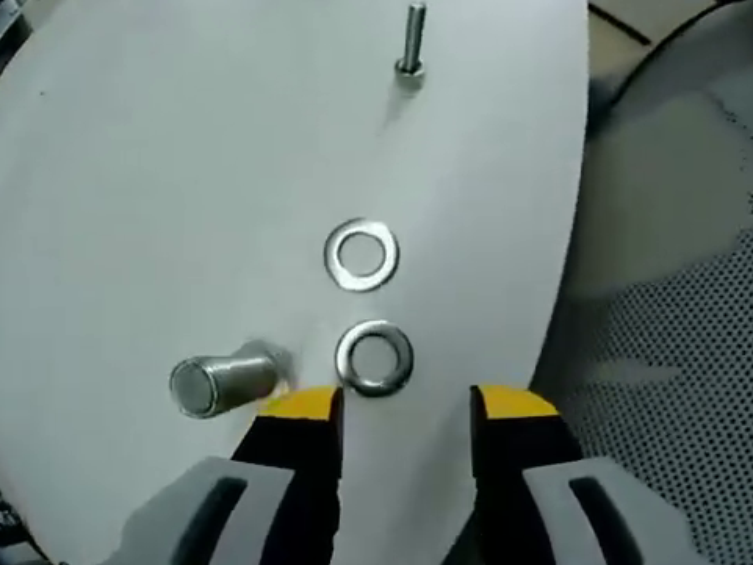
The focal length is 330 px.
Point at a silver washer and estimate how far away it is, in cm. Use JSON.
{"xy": [371, 387], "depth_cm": 14.7}
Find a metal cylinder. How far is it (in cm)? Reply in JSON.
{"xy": [208, 387], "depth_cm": 8.0}
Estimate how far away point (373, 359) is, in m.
0.151
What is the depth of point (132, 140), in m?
0.180
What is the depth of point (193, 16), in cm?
22.8
